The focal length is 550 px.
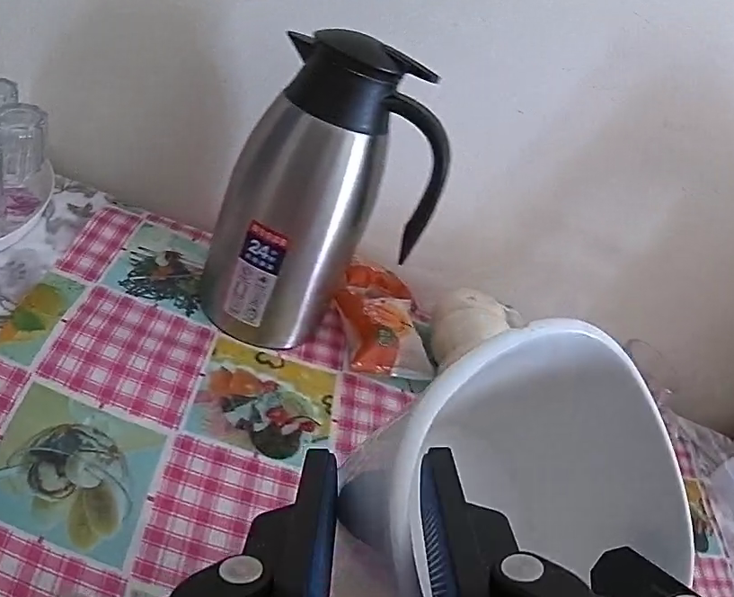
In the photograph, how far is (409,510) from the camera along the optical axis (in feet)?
0.302

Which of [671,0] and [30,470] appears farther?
[671,0]

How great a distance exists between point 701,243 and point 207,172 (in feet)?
1.976

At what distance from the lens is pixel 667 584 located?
4.95 inches

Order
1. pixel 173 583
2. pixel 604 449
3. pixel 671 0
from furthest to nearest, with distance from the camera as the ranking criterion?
pixel 671 0, pixel 173 583, pixel 604 449

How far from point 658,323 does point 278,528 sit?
716 millimetres

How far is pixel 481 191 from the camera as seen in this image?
0.588m

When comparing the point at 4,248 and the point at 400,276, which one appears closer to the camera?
the point at 4,248

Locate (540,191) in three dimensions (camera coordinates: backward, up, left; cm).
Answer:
(-58.6, 12.0, -19.2)

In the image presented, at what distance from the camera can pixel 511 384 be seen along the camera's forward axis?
0.155m

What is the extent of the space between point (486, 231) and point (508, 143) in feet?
0.353

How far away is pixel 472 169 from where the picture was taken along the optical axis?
576mm

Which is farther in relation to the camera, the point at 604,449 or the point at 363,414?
the point at 363,414

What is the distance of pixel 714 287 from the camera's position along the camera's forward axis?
639mm

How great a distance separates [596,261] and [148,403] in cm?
51.9

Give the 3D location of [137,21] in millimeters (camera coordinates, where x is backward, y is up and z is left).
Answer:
(-490, 292, 239)

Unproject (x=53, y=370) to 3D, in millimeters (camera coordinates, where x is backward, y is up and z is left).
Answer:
(-371, -53, 240)

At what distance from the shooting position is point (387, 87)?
1.295 ft

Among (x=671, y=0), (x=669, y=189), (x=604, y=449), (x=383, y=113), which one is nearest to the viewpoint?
(x=604, y=449)

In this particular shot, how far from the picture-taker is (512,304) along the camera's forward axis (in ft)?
2.188

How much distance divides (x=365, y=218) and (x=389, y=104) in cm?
10.2

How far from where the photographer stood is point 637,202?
585mm

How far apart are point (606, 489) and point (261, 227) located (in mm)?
336
